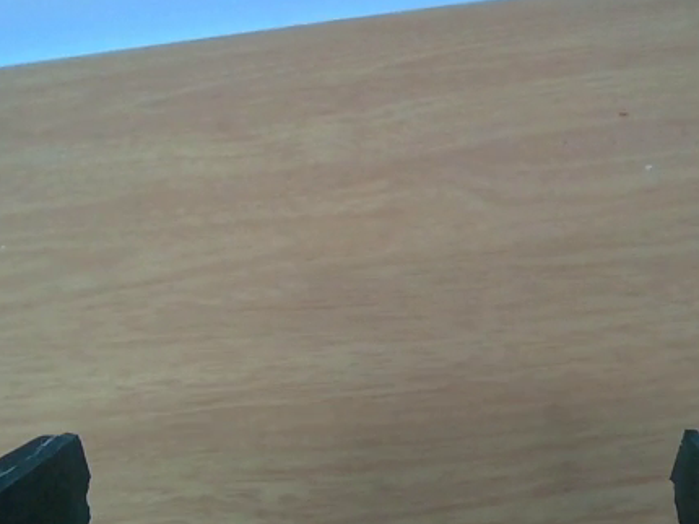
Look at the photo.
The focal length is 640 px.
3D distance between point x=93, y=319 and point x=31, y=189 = 4.0 in.
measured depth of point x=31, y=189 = 11.9 in.
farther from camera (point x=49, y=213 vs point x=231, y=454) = Point x=49, y=213.
